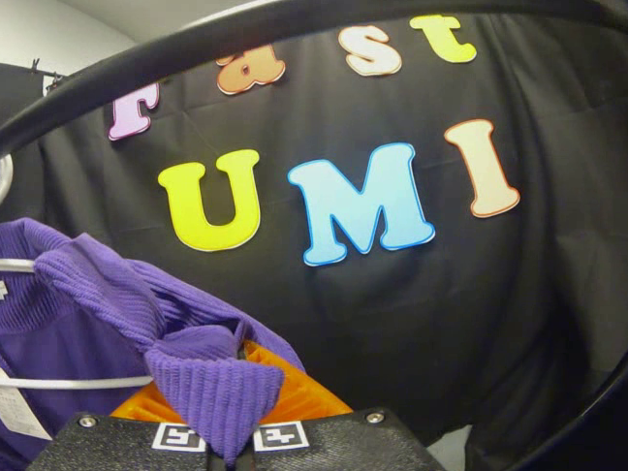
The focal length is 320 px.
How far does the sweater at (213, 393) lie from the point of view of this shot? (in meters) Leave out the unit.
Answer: 0.083
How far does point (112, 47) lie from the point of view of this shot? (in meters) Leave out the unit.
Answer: 1.778
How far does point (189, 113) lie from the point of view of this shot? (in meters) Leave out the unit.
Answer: 0.873
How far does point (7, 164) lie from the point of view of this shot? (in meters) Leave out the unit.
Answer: 0.112
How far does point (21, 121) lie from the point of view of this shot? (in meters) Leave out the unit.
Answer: 0.091
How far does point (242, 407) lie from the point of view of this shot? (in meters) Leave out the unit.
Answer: 0.081
